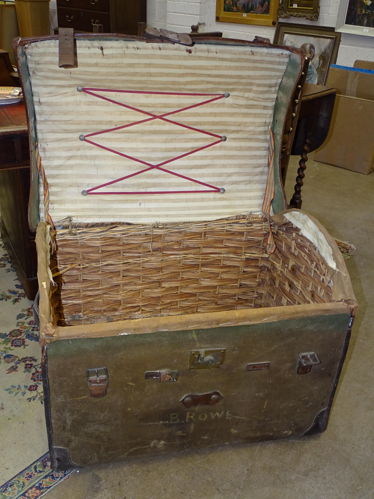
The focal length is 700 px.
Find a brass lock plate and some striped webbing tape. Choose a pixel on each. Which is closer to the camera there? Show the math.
Brass lock plate: at (206, 358), depth ≈ 179.5 cm
Striped webbing tape: at (269, 194), depth ≈ 218.4 cm
Depths: 179.5 < 218.4
Closer to the camera: brass lock plate
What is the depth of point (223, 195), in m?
2.174
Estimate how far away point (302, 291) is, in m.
2.087
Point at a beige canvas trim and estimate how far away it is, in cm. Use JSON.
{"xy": [201, 320], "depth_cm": 174.3}
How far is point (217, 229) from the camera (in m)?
2.193
